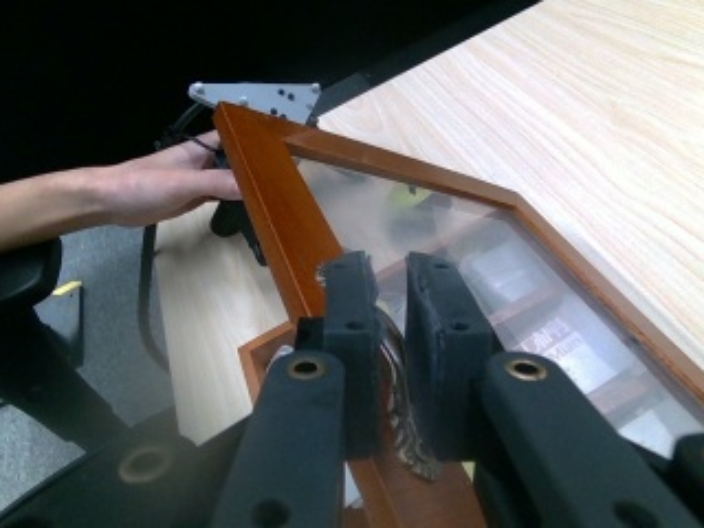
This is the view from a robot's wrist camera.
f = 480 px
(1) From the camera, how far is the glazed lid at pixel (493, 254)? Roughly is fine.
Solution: 11 inches
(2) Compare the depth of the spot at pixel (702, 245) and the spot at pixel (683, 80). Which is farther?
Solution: the spot at pixel (683, 80)
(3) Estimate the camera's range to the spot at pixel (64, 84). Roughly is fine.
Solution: 29 inches
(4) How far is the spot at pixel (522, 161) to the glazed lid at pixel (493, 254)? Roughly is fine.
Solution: 5 inches
